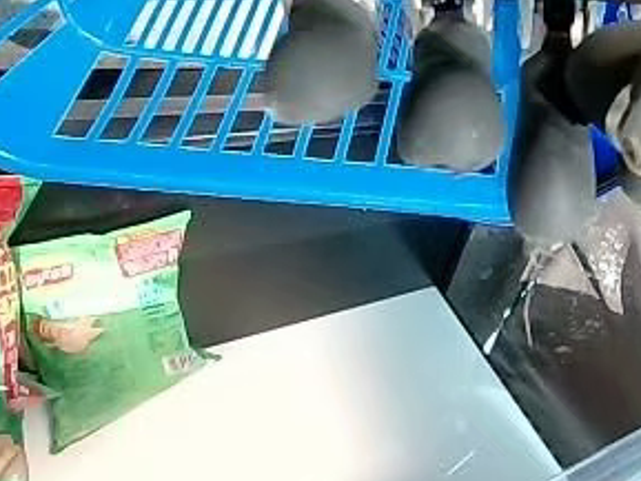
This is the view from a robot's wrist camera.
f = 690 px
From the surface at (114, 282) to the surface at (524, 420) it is 462 mm.
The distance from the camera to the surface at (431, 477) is 725 mm.
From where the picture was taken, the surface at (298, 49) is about 113 mm away.
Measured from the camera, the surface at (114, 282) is 650 mm away.
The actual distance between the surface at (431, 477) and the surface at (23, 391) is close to 383 mm.
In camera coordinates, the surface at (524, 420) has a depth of 785 mm.
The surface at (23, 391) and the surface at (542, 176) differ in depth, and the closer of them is the surface at (542, 176).
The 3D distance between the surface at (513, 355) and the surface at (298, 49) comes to 963 mm.
